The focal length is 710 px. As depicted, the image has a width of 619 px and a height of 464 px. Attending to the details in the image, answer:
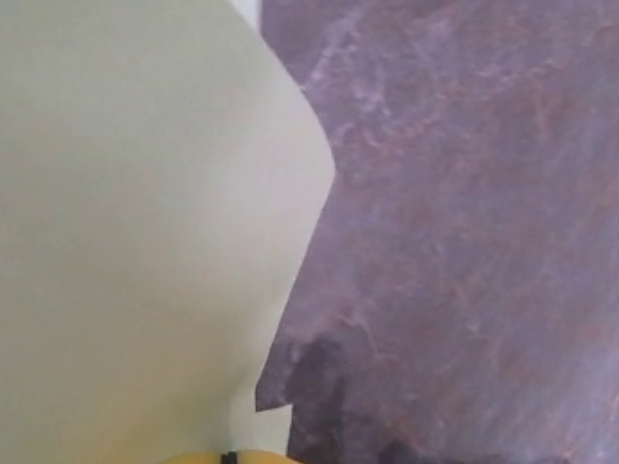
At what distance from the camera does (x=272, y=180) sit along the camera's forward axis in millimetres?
96

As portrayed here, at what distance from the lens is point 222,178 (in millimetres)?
87

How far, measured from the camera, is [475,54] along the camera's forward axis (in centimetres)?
13.4

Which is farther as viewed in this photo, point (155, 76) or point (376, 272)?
point (376, 272)

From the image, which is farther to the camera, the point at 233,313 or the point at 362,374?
the point at 362,374

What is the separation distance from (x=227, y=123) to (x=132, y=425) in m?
0.04

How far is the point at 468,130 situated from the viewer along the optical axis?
0.14 metres

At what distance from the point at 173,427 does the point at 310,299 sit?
31 millimetres

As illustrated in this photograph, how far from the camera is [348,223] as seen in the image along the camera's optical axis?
0.12 m

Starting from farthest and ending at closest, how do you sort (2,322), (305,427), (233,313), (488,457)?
(488,457) → (305,427) → (233,313) → (2,322)

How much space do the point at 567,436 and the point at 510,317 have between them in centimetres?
8.7

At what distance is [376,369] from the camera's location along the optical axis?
134 millimetres

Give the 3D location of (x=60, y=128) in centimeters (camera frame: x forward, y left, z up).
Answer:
(6.9, 2.5, 1.0)

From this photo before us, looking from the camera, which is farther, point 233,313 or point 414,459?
point 414,459

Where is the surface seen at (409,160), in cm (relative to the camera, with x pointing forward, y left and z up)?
(12.5, -1.7, 1.2)

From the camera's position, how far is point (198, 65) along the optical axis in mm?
81

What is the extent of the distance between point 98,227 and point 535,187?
12.2cm

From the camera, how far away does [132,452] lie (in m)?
0.09

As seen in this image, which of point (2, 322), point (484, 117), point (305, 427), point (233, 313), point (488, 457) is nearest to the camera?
point (2, 322)

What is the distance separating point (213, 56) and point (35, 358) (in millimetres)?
40

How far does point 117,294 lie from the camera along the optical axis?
0.259 feet

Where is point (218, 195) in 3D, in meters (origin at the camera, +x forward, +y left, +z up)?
(0.088, 0.011, 0.005)
